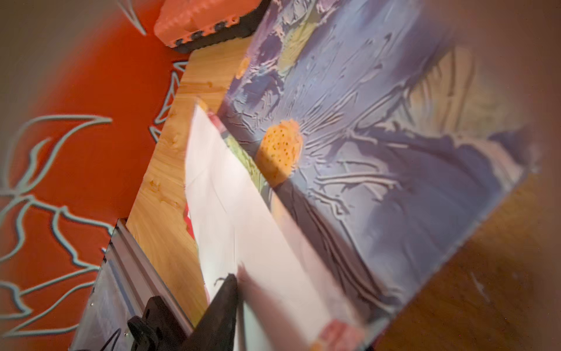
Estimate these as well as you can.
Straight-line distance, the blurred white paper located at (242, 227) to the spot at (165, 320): 0.198 m.
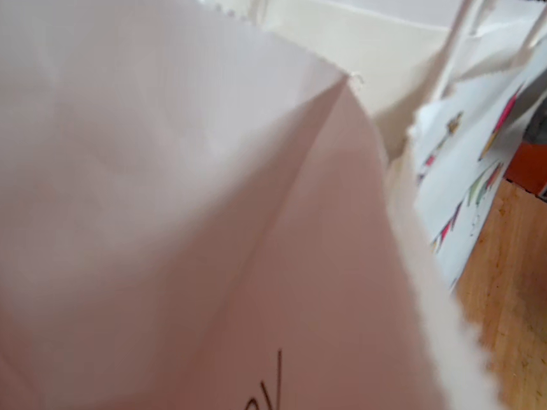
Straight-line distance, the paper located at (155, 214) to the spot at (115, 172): 0.011 m.
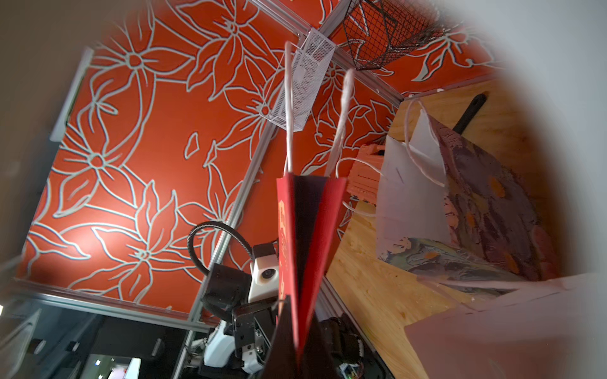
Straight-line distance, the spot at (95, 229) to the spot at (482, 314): 0.906 m.
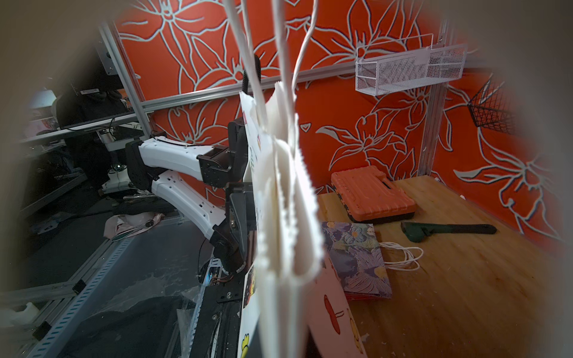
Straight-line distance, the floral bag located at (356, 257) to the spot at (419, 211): 0.313 m.
